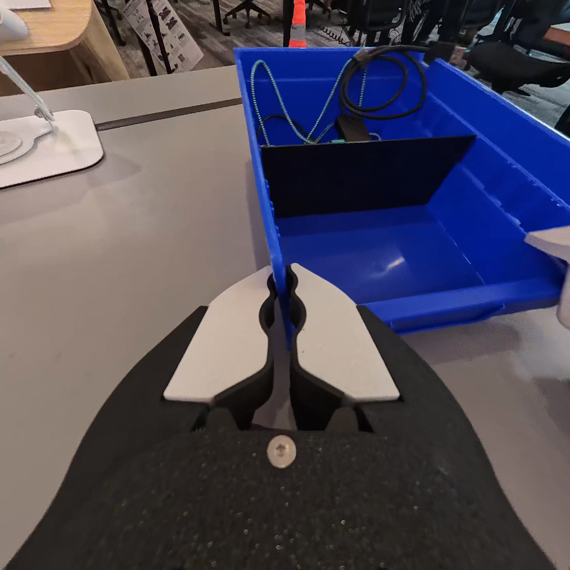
Operator: What is the depth value of the spot at 46,142 in mm?
Robot: 315
Operator: Quick one: the spot at 470,14 nearer the lens than the spot at 271,321? Answer yes or no.
Robot: no
Operator: Would the spot at 233,343 be farther from the viewpoint than the spot at 85,61? Answer yes or no.
Robot: no
